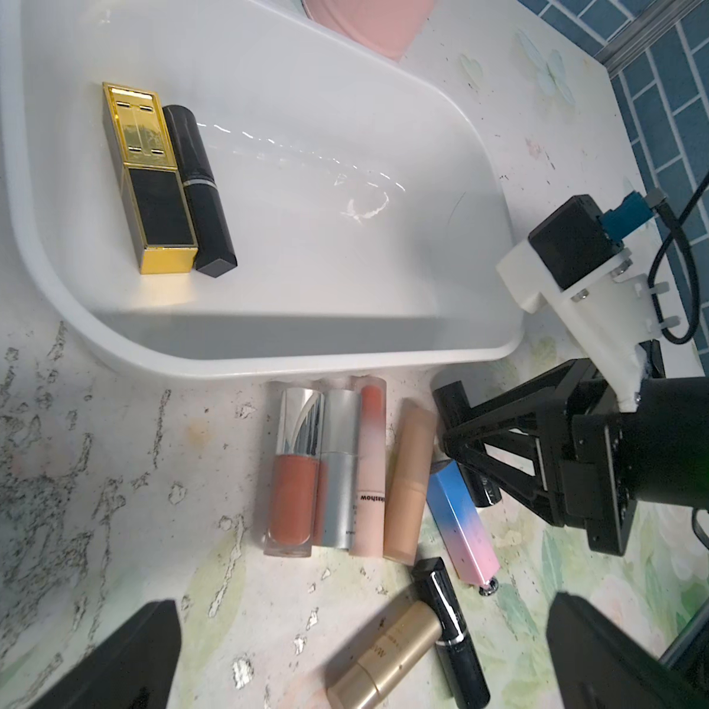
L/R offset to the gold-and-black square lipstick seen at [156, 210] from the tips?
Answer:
3.5 inches to the left
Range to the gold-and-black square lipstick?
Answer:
6.8 inches
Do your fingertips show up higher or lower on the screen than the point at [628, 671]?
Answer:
higher
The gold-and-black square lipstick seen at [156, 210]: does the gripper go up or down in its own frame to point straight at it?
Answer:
up
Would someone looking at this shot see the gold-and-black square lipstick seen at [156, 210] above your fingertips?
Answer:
yes
